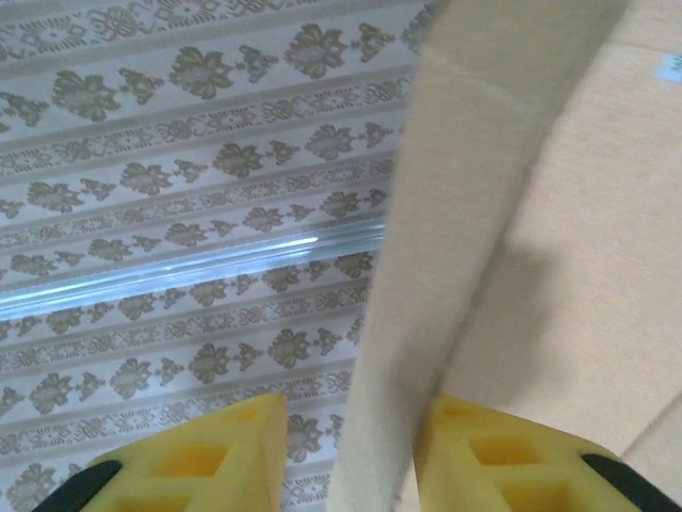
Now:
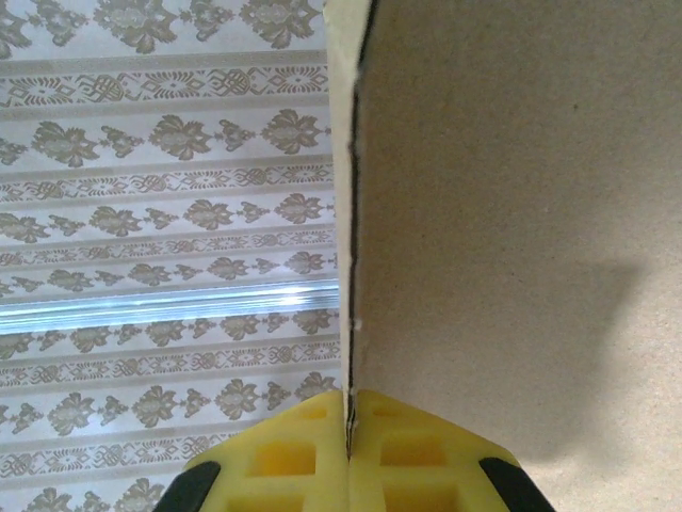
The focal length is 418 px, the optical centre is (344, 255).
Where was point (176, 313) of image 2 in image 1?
[216, 272]
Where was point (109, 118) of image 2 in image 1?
[126, 59]
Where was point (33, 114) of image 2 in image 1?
[49, 63]
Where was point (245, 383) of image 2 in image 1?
[295, 332]
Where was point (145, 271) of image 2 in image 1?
[181, 231]
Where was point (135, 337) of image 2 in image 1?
[180, 300]
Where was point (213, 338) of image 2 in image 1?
[257, 292]
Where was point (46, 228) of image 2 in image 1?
[79, 194]
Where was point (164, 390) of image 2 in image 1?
[216, 347]
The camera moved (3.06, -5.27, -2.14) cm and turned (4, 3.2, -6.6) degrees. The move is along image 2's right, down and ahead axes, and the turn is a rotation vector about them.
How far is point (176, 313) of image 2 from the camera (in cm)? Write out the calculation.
Match in image 1: (216, 272)
Lens distortion: small
With the camera's turn undone = (216, 272) rotated by (-4, -3.2, 6.6) degrees = (187, 285)
Shift in y = 285 - 313 = -28 px
Pixels from centre = 285 - 255 = 30 px
Depth = (focal length · move down - pixels from centre · move ahead) / shift = (418 · (-5.27) - 30 · (-2.14)) / (-28) = (-2202.86 - (-64.2)) / (-28) = -2138.66 / (-28) = 76.4 cm
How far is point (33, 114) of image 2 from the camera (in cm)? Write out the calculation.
Match in image 1: (49, 63)
Lens distortion: small
With the camera's turn undone = (49, 63) rotated by (-4, -3.2, 6.6) degrees = (46, 57)
Shift in y = 57 - 114 = -57 px
Pixels from centre = 57 - 255 = -198 px
Depth = (focal length · move down - pixels from centre · move ahead) / shift = (418 · (-5.27) - (-198) · (-2.14)) / (-57) = (-2202.86 - 423.72) / (-57) = -2626.58 / (-57) = 46.1 cm
